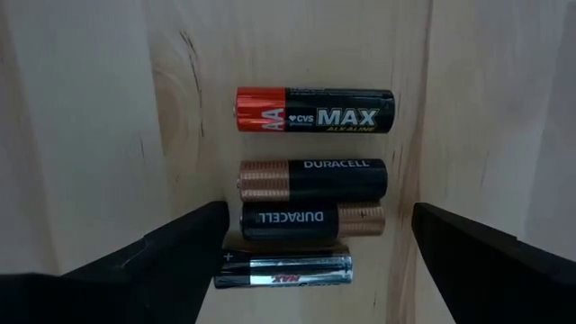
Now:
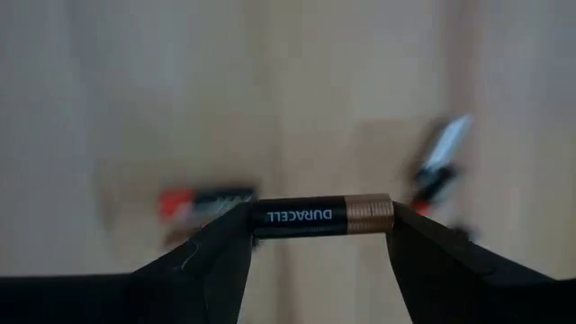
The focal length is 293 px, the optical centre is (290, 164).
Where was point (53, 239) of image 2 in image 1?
[95, 143]
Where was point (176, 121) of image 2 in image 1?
out of view
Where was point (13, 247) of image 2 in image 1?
[49, 146]
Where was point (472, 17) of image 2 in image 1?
out of view
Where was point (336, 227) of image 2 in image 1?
moved
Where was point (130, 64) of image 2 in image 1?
out of view
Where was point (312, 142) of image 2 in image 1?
[489, 32]
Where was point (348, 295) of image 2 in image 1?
hidden
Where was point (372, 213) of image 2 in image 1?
moved
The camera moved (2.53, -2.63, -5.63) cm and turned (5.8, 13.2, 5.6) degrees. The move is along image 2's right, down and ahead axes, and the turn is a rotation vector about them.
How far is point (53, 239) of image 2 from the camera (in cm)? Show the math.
Same point in image 1: (95, 143)
Lens distortion: small
With the camera's turn undone = (95, 143) rotated by (-5.8, -13.2, -5.6) degrees = (-23, 199)
Parallax in x = -23 − 53 = -76 px
Pixels from centre = -23 − 290 = -313 px
Depth = (focal length × move right − pixels from centre × move ahead) ÷ parallax = (293 × 2.53 − (-313) × (-5.63)) ÷ (-76) = (741.29 − 1762.19) ÷ (-76) = -1020.9 ÷ (-76) = 13.4 cm
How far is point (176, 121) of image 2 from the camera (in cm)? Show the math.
Same point in image 1: out of view, so can't triangulate
Depth ≈ 14.6 cm
